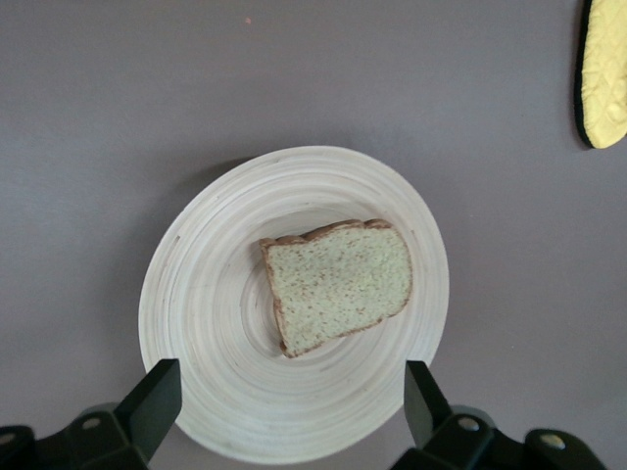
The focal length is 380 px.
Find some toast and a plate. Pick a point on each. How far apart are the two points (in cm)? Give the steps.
Toast: pixel (338, 285), depth ≈ 36.0 cm
Plate: pixel (216, 322), depth ≈ 33.7 cm
Gap in the image plane ≈ 11.4 cm
Depth gap = 36.0 − 33.7 = 2.3 cm
Total distance = √(gap in the image plane² + depth gap²) = √(11.4² + 2.3²) = 11.6 cm
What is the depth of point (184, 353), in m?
0.320
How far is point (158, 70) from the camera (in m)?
0.308
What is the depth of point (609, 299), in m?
0.580
